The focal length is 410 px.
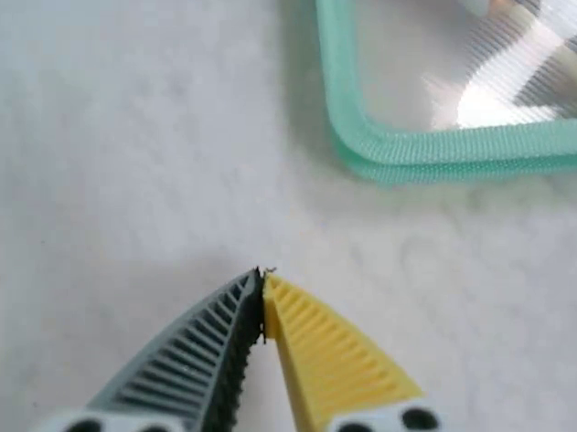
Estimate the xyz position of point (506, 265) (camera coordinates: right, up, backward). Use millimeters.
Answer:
(82, -19, -156)

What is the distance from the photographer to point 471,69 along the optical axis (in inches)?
6.63

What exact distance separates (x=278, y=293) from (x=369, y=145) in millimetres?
69

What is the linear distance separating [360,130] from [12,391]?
0.17 m

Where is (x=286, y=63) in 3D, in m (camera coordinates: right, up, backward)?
(-0.001, 0.066, -0.180)

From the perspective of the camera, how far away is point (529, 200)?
0.16 meters

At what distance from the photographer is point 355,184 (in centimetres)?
16.7

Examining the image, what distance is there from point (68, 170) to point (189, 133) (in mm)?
55

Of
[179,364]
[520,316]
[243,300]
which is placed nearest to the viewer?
[179,364]

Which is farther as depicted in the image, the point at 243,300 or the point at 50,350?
the point at 50,350

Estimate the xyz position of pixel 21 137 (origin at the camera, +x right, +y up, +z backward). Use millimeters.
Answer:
(-118, 35, -184)

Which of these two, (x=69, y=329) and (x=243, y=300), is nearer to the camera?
(x=243, y=300)

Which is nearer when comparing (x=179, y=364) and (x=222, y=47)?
(x=179, y=364)

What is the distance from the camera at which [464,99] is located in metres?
0.17

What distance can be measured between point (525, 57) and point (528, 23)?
1.6 cm

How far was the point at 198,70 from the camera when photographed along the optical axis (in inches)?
7.24

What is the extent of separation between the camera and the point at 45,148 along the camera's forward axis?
0.597 ft

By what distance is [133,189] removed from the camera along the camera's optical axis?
17.6 cm

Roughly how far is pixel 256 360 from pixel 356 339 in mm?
62

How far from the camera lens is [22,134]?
0.603 ft

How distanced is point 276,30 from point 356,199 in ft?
0.27

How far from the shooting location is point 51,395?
0.16 metres

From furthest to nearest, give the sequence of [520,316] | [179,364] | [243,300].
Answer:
1. [520,316]
2. [243,300]
3. [179,364]
